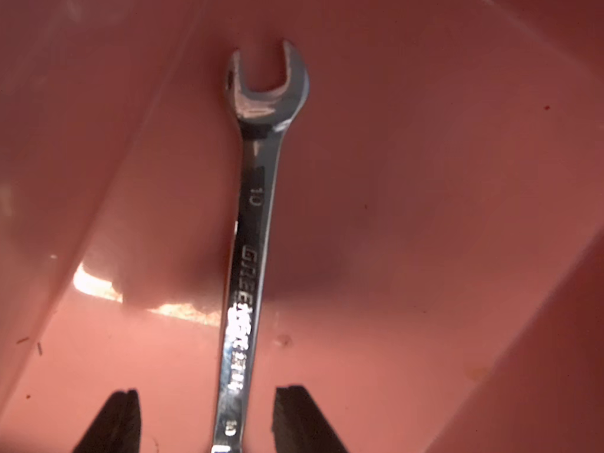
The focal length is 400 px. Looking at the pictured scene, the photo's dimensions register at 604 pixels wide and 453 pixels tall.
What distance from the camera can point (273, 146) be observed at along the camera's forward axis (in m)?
0.11

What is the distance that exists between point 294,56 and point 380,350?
90mm

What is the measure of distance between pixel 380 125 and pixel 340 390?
0.08m

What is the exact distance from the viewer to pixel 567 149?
0.13m

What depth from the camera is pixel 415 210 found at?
5.08 inches

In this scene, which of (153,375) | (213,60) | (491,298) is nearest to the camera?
(213,60)

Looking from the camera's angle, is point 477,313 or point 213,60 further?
point 477,313

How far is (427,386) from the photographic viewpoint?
14.9cm

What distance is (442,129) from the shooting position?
0.12 meters

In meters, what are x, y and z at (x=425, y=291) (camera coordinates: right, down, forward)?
(0.035, 0.018, 0.138)

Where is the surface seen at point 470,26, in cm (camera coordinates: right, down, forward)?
(4.2, -4.9, 11.7)

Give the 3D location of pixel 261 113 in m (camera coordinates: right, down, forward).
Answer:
(-0.011, -0.028, 0.105)

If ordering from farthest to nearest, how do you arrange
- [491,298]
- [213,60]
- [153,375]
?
[491,298], [153,375], [213,60]

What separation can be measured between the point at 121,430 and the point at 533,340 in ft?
0.41

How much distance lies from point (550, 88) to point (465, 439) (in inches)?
3.98

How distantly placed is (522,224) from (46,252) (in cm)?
13.9

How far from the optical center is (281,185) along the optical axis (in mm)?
115

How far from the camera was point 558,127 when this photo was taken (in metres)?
0.13

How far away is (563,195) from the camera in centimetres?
13.9

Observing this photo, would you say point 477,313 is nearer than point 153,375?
No

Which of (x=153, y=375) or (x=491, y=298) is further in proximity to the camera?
(x=491, y=298)

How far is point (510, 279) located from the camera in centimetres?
14.4

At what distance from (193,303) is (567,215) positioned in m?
0.11
